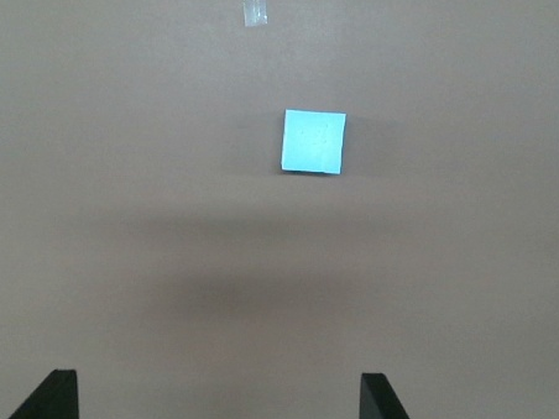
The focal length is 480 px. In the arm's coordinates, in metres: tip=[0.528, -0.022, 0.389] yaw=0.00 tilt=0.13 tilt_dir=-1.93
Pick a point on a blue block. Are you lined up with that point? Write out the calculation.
Blue block: at (312, 132)
Where the gripper would land: (257, 181)
Gap right in the picture ≈ 0.059 m
Gap up in the picture ≈ 0.058 m
Picture right, in the arm's axes = (cos(yaw), sin(yaw)) = (cos(0.00), sin(0.00)) = (1.000, 0.000)
Picture up, in the arm's axes = (-sin(yaw), cos(yaw)) = (0.000, 1.000)
Move = gap right * picture right + gap up * picture up = 0.059 * (1.000, 0.000) + 0.058 * (0.000, 1.000) = (0.059, 0.058) m
Goal = tip + move = (0.528, -0.022) + (0.059, 0.058) = (0.587, 0.036) m
Length of the move = sqrt(0.059^2 + 0.058^2) = 0.083 m
Lined up (within 0.02 m)? 0.083 >= 0.02, so no
